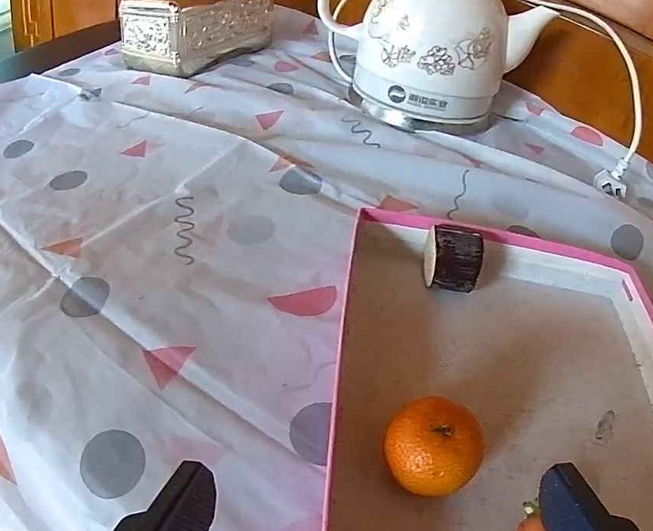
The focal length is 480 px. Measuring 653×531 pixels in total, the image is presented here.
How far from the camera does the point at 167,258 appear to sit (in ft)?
0.881

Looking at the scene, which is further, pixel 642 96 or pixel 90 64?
pixel 90 64

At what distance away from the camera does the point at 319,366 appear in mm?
220

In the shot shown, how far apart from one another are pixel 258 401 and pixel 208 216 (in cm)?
14.5

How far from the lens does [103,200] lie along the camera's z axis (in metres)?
0.310

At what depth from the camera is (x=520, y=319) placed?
0.256 meters

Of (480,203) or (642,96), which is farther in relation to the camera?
(642,96)

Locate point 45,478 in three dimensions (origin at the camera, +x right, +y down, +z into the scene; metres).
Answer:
(-0.129, 0.088, 0.168)

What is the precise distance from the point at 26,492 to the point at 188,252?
16.2cm

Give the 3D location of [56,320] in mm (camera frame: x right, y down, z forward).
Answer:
(-146, 24, 223)

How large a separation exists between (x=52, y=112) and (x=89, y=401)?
14.77 inches

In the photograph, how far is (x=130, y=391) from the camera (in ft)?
0.648

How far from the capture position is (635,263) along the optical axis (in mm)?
324

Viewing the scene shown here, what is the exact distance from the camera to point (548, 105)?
488 mm

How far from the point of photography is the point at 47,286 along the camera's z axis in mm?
241

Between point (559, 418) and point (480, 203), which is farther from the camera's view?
point (480, 203)

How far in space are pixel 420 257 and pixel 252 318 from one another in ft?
0.356
